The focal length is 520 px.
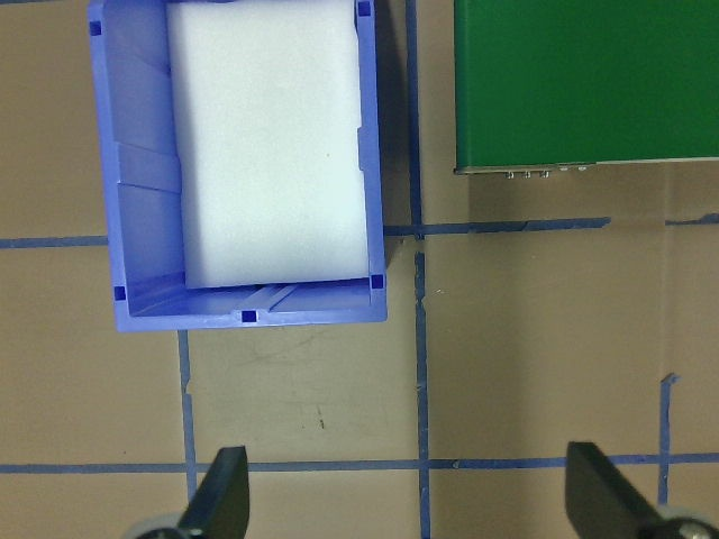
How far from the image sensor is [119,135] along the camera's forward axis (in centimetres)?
38.2

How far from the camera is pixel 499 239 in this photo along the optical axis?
50.5cm

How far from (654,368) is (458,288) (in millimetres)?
207

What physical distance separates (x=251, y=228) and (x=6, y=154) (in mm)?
270

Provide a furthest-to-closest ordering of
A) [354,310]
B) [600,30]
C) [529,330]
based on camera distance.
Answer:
[529,330]
[600,30]
[354,310]

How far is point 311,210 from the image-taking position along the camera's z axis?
1.568 ft

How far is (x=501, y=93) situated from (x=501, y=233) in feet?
0.446

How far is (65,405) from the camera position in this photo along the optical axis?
1.786 ft

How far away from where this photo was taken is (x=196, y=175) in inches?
18.85

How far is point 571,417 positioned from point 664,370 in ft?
0.331

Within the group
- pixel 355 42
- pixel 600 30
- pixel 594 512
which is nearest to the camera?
pixel 594 512

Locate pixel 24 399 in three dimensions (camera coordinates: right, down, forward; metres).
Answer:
(-0.358, 0.136, 0.546)

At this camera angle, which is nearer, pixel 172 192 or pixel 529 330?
pixel 172 192

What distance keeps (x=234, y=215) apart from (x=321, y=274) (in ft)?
0.321

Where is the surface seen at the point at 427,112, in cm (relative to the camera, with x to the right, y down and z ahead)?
(6.1, -15.0, 49.6)

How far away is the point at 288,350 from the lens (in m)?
0.526

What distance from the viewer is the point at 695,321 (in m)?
0.503

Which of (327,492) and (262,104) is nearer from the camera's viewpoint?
(262,104)

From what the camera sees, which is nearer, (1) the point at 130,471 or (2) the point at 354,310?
(2) the point at 354,310

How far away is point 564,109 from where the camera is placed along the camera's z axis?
422 millimetres

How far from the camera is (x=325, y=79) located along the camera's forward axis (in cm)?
46.7

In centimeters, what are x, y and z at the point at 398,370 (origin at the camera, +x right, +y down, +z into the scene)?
(3.5, 10.1, 52.2)

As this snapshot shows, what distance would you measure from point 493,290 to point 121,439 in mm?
414
